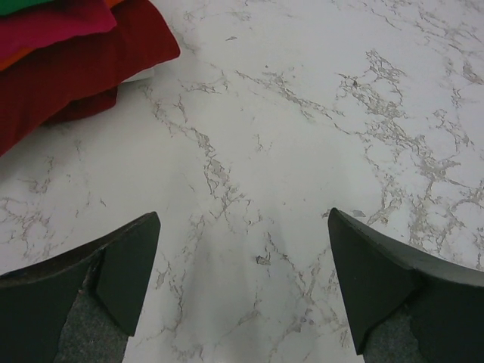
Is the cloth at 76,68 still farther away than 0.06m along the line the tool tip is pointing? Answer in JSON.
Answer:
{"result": true}
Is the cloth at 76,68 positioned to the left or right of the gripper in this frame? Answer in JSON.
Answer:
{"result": "left"}
